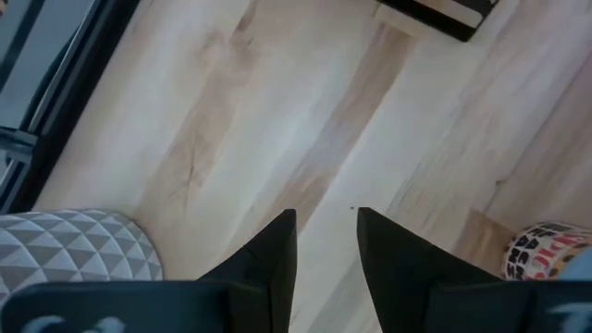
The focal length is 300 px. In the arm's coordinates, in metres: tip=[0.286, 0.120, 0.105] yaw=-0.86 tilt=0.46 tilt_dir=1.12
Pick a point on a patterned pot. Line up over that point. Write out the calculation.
Patterned pot: at (74, 245)
Going straight down, the gripper lands at: (343, 206)
Offset right in the image ≈ -0.168 m
Offset up in the image ≈ -0.024 m
Image right, in the arm's axes = (cos(yaw), sin(yaw)) = (cos(-0.86), sin(-0.86)) = (0.652, -0.758)
Image up, in the arm's axes = (-sin(yaw), cos(yaw)) = (0.758, 0.652)
Move = offset right × image right + offset up × image up = -0.168 × (0.652, -0.758) + (-0.024) × (0.758, 0.652) = (-0.128, 0.112) m
Target = tip + move = (0.286, 0.120) + (-0.128, 0.112) = (0.158, 0.232) m
Distance to move = √((-0.128)² + 0.112²) = 0.170 m
Lined up to begin with (within 0.02 m)? 0.170 ≥ 0.02, so no
